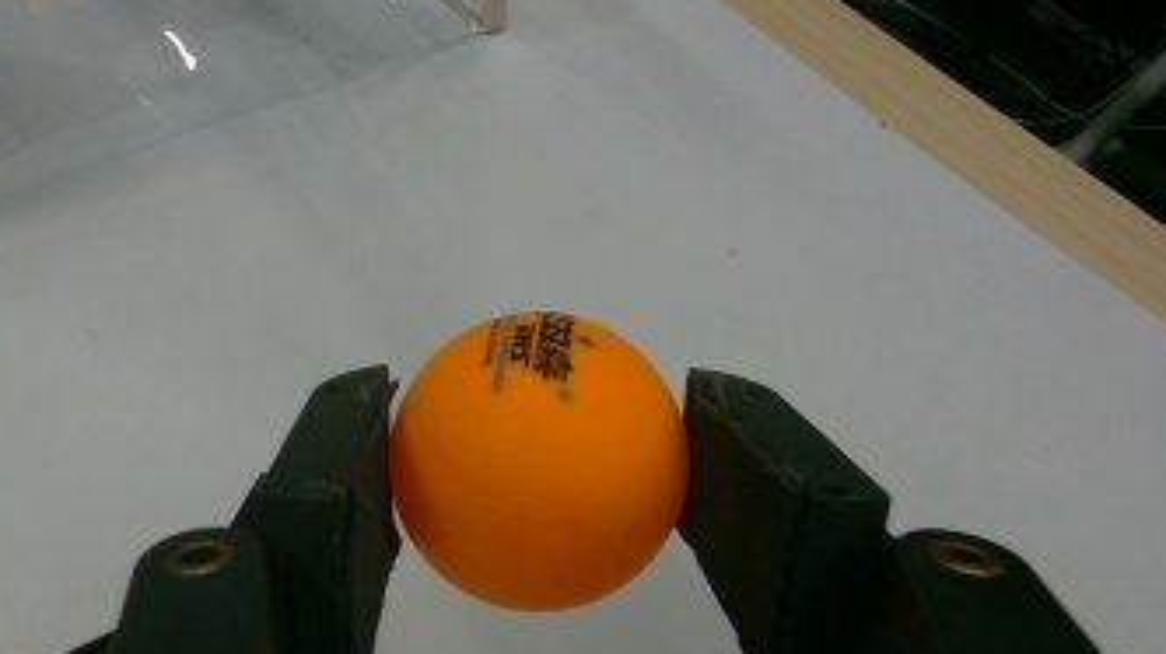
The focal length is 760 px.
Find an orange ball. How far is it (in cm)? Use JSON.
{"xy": [540, 438], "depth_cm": 7.7}
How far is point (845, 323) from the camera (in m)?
0.248
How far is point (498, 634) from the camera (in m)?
0.181
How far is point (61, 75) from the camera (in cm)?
25.9
